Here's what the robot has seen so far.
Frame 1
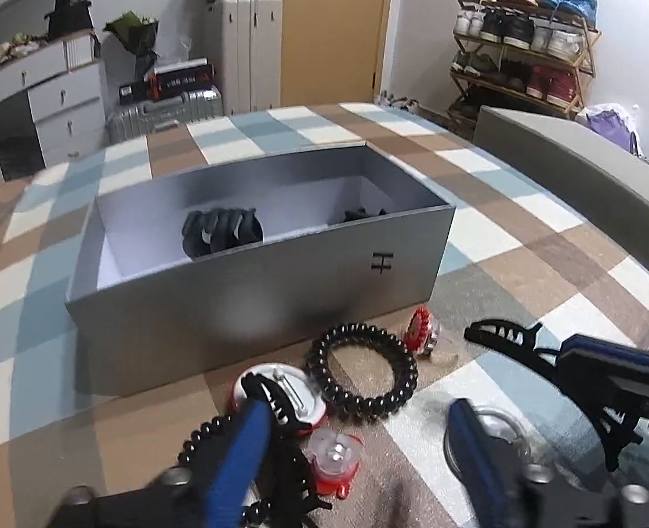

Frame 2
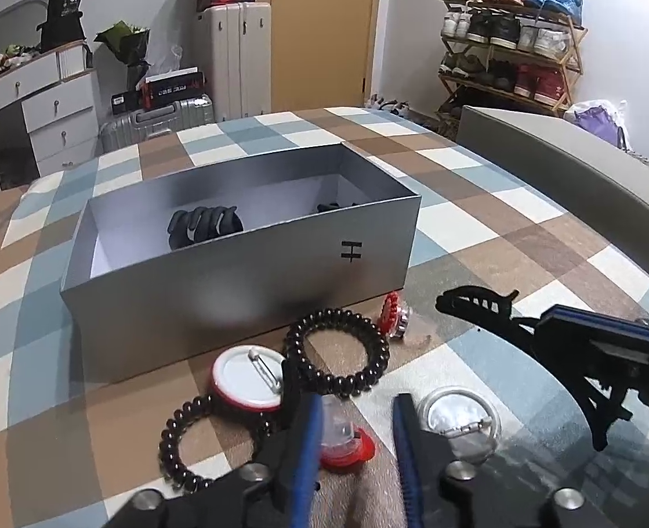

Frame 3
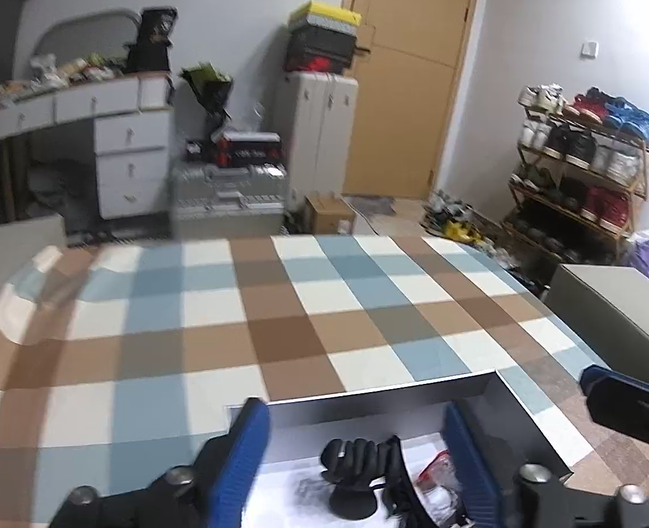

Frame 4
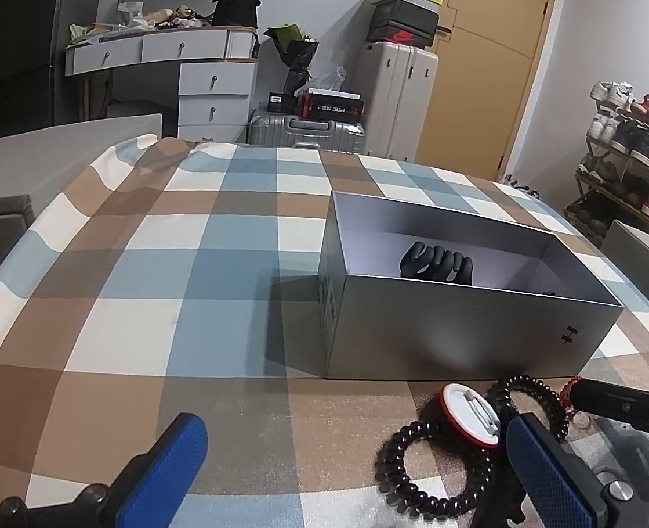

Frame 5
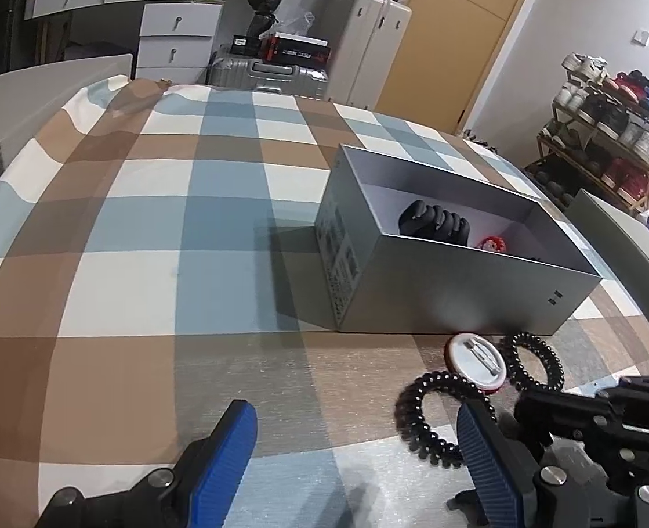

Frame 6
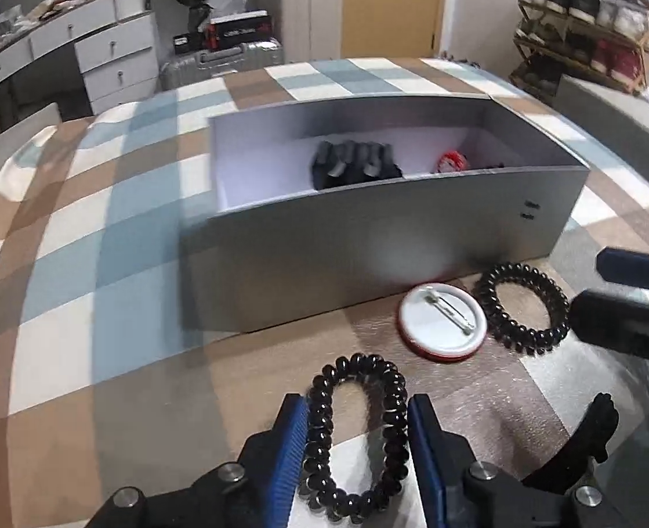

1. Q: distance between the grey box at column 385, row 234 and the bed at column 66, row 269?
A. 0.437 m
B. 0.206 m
B
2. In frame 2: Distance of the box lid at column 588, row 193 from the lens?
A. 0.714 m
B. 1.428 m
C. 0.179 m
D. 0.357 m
D
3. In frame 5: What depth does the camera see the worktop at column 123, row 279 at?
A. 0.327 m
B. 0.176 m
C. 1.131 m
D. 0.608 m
B
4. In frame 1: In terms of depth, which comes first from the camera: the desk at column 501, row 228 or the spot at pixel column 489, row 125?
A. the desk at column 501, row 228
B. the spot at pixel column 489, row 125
A
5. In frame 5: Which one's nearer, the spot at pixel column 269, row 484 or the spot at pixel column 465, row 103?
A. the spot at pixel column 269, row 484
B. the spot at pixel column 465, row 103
A
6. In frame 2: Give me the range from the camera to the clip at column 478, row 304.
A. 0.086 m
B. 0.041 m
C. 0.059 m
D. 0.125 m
D
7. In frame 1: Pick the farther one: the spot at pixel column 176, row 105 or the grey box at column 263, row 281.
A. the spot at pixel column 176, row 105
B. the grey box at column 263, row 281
A
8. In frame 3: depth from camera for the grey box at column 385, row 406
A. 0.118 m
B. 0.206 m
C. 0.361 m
B
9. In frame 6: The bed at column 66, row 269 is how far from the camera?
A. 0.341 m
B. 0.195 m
B
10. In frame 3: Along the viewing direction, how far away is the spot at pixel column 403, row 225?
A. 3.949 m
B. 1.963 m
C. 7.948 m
B
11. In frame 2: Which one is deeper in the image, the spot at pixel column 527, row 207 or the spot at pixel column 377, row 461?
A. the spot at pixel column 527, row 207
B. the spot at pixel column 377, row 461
A
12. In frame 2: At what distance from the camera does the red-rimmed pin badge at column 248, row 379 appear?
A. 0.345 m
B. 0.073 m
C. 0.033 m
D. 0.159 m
D
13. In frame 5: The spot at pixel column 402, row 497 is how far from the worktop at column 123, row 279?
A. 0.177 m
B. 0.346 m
A
